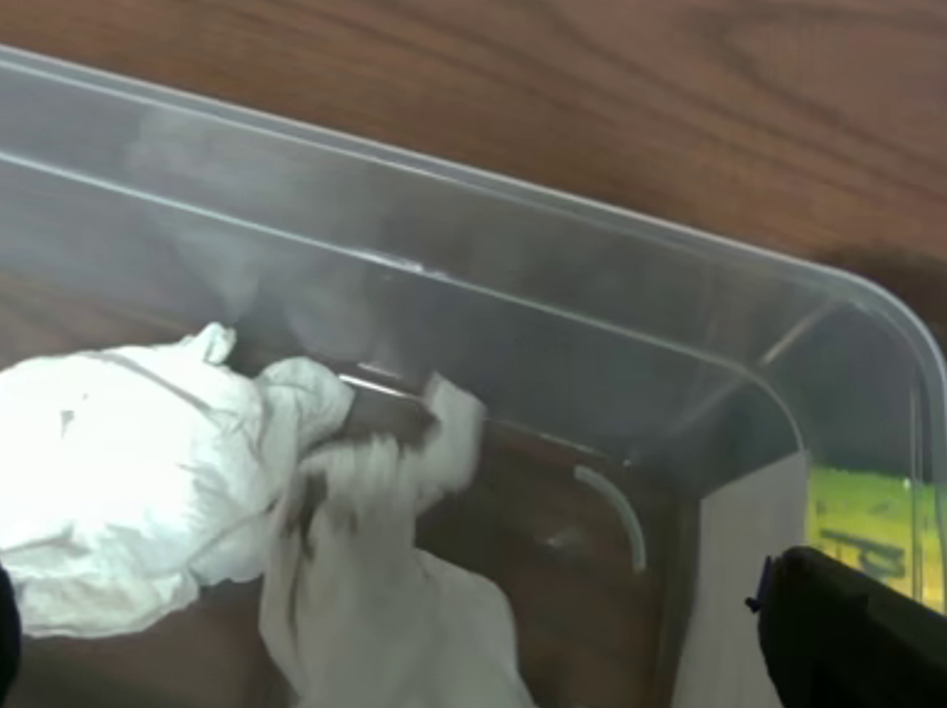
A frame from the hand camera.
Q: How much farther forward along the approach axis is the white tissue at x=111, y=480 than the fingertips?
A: 3.2 in
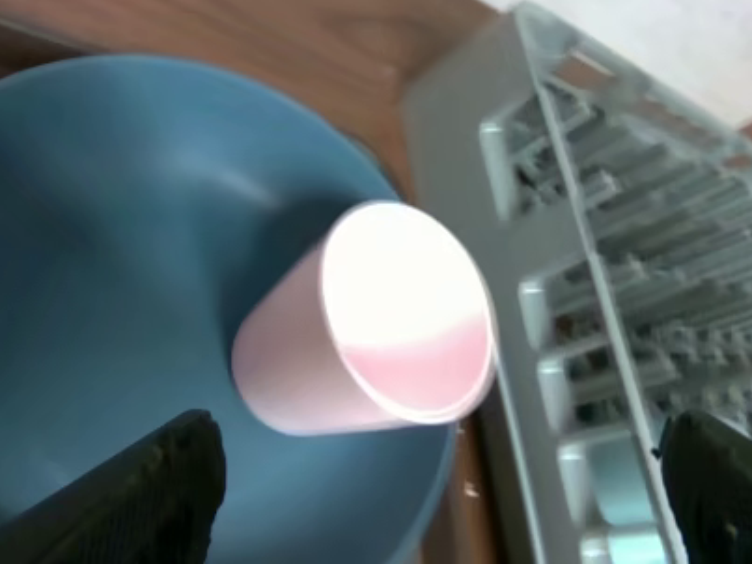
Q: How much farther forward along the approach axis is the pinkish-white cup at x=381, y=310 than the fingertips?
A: 5.0 in
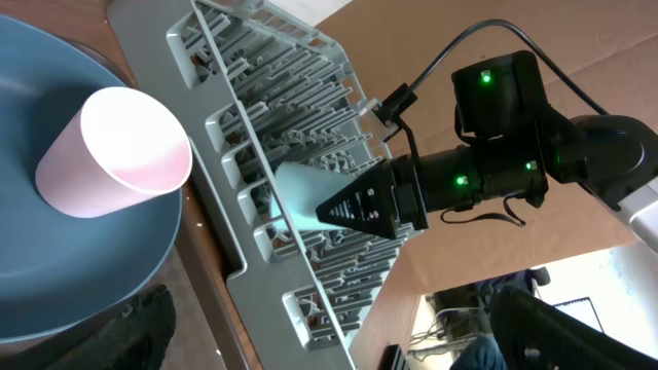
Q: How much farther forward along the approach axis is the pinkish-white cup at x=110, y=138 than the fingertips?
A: 6.1 in
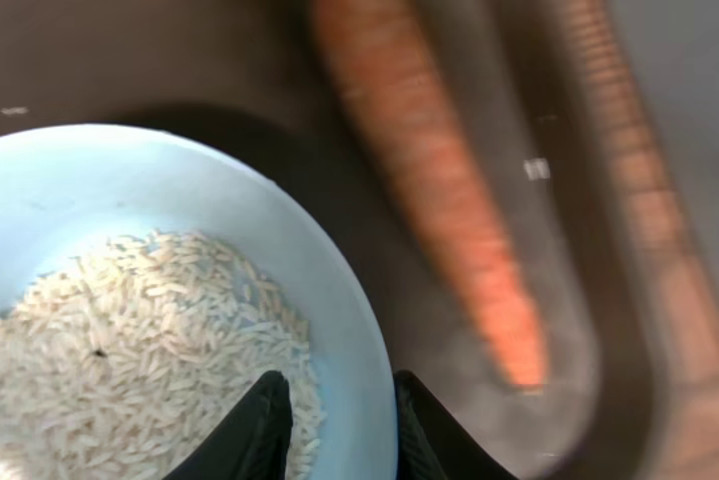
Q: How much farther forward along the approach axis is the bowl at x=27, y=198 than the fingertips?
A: 0.6 in
